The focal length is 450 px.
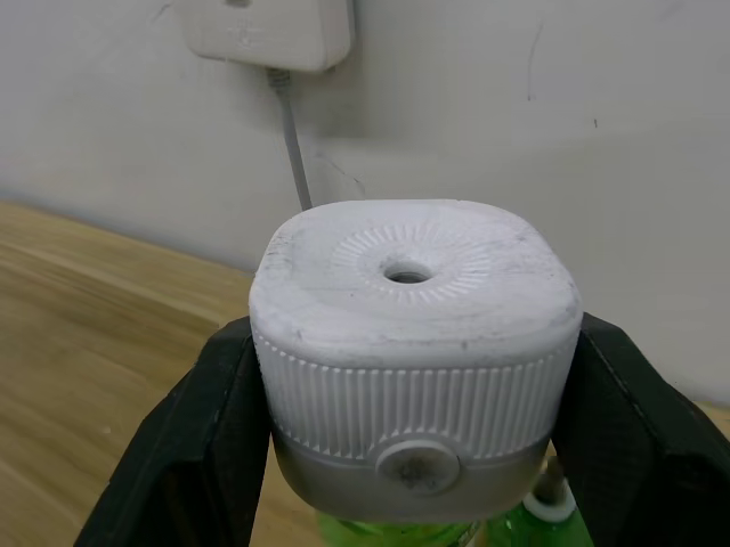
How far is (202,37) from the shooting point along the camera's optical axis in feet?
0.668

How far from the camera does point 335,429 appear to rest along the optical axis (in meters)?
0.068

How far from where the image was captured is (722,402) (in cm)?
23.8

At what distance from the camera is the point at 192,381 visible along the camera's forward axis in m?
0.071

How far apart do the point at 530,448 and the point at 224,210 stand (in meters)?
0.308

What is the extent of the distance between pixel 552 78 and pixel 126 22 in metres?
0.246

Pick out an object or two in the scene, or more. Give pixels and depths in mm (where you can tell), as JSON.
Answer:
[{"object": "green liquid bottle", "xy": [388, 531]}, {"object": "mosquito repellent heater", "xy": [412, 341], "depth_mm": 62}]

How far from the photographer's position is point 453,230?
0.095 metres

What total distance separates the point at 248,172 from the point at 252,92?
0.061 metres

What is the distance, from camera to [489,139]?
20.2cm

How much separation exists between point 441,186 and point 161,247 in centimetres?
29.4

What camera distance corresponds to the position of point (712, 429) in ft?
0.201

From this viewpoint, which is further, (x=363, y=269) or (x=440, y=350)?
(x=363, y=269)

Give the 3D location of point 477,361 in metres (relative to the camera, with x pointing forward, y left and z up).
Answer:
(0.063, -0.016, -0.013)

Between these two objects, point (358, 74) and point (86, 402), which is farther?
point (86, 402)

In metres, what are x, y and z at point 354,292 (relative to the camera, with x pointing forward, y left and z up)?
(0.072, 0.002, -0.004)

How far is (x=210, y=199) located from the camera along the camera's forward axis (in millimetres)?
341

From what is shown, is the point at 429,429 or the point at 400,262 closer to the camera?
the point at 429,429
